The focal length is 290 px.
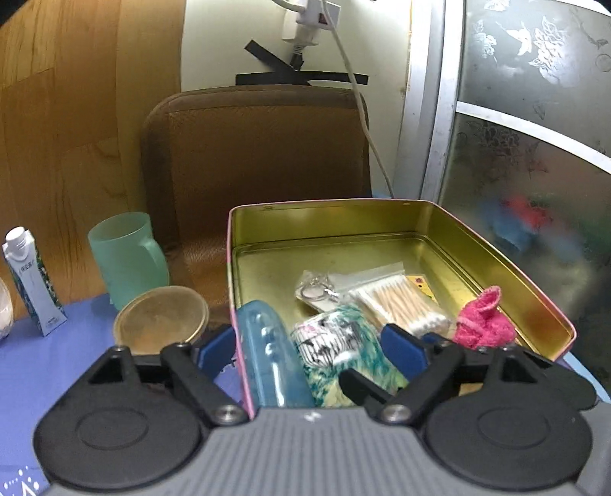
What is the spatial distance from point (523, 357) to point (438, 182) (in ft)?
1.688

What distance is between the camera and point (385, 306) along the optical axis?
22.5 centimetres

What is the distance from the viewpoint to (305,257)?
0.373 metres

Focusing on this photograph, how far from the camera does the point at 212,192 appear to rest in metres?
0.350

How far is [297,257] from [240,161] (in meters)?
0.150

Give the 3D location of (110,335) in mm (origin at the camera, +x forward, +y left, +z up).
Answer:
(240, 217, -79)

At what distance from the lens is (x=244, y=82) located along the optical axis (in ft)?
1.058

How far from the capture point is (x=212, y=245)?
37.9 cm

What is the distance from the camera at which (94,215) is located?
0.985ft

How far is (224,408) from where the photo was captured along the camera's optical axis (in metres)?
0.061

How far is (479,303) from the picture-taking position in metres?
0.235

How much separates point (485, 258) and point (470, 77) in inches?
13.60

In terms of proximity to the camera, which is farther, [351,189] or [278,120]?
[351,189]

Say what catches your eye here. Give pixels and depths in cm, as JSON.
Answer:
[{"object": "tissue pack", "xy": [344, 343], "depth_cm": 19.9}, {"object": "pink cloth", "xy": [482, 322], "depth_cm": 22.6}, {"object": "tin", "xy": [497, 267], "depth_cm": 29.6}]

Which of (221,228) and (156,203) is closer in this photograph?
(156,203)

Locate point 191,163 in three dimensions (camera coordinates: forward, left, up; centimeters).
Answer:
(31.9, 15.3, 12.3)

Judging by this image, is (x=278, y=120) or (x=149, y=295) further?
(x=278, y=120)

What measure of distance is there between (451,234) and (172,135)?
39.6cm
